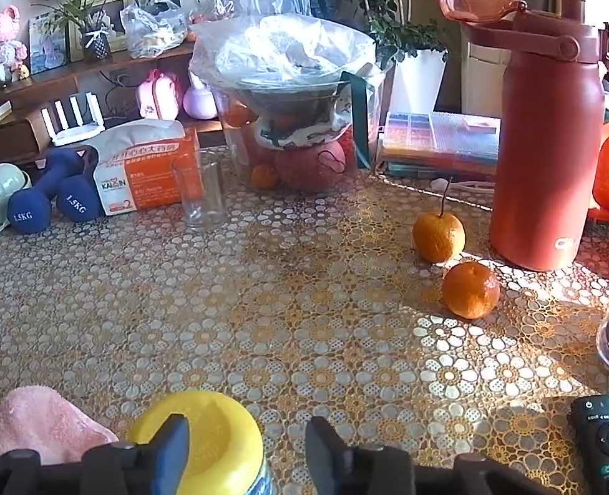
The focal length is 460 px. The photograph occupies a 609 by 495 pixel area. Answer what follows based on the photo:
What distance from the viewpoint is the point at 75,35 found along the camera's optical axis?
170.1cm

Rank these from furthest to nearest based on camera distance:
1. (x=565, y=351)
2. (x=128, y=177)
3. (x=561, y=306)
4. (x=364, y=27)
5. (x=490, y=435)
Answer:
(x=364, y=27) > (x=128, y=177) > (x=561, y=306) > (x=565, y=351) > (x=490, y=435)

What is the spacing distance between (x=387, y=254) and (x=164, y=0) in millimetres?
1584

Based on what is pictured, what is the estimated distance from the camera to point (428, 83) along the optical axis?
5.344ft

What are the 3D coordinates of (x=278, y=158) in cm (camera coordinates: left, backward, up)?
(2.9, -54.4, 10.5)

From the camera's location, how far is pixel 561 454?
0.264 meters

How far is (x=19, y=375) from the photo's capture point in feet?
1.136

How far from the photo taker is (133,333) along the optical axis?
38.4 cm

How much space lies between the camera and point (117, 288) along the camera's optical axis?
0.440 m

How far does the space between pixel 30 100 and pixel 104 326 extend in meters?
1.803

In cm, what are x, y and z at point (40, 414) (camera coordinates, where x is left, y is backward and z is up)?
(13.3, -19.8, -8.2)

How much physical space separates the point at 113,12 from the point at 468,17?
1818 mm

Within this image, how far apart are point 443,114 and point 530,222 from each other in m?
0.286

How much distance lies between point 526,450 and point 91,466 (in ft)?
0.960

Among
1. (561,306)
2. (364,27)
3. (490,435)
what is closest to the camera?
(490,435)

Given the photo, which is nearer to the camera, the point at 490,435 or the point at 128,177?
the point at 490,435

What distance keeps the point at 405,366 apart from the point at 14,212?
1.672ft

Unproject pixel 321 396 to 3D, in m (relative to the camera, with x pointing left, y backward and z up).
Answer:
(-0.013, -0.322, -0.106)

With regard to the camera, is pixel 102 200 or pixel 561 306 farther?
pixel 102 200

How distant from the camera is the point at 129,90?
1826 millimetres

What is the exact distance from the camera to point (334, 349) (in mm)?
358

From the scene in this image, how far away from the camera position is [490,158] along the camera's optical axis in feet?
1.777

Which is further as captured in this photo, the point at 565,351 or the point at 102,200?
the point at 102,200
